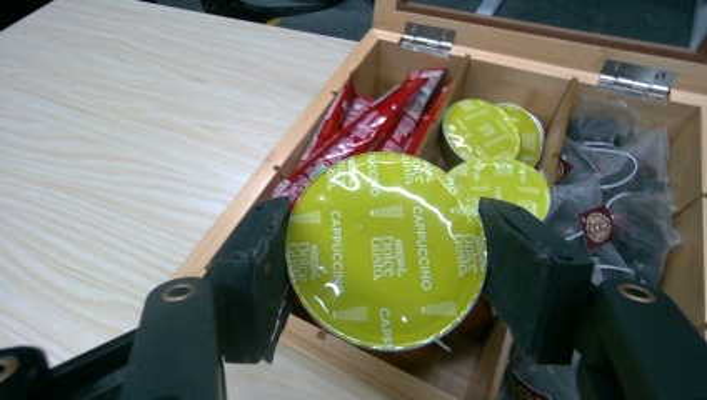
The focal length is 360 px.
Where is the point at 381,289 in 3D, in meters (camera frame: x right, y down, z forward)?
(0.006, 0.019, 0.077)

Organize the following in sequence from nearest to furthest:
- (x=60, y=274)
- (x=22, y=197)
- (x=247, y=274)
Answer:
(x=247, y=274), (x=60, y=274), (x=22, y=197)

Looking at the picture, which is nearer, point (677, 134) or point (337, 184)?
point (337, 184)

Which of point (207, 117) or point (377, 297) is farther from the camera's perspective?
point (207, 117)

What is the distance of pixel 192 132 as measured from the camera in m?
0.340

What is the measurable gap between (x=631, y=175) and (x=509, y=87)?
0.096 m

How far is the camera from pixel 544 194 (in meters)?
0.167

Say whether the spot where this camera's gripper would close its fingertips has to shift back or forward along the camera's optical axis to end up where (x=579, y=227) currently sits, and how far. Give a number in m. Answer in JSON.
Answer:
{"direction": "forward", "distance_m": 0.070}

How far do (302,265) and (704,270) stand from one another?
0.181 metres

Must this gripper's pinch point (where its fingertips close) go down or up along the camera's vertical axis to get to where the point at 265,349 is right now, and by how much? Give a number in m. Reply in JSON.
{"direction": "down", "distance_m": 0.024}

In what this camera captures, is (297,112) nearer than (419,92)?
No

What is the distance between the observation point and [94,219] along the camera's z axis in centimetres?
29.2

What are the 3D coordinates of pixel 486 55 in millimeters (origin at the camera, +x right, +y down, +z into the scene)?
(93, -100, 251)

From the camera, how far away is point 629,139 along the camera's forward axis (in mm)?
222

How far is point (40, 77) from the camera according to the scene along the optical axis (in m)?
0.415

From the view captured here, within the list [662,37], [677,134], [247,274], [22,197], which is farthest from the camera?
[662,37]

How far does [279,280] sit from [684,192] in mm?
223

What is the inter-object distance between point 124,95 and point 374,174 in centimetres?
39.9

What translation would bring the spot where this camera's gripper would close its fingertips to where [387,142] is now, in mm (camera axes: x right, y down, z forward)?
(12, -41, 104)

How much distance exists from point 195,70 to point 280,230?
37.9cm

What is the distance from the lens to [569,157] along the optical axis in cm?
20.8

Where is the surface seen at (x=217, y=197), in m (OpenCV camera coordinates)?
(-0.109, -0.002, 0.293)

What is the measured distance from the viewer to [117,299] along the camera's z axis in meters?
0.250

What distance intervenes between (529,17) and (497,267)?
5.551 feet

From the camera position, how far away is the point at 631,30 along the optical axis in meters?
1.352

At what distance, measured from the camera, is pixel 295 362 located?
21.7cm

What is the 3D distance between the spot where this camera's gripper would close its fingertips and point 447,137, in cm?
13.4
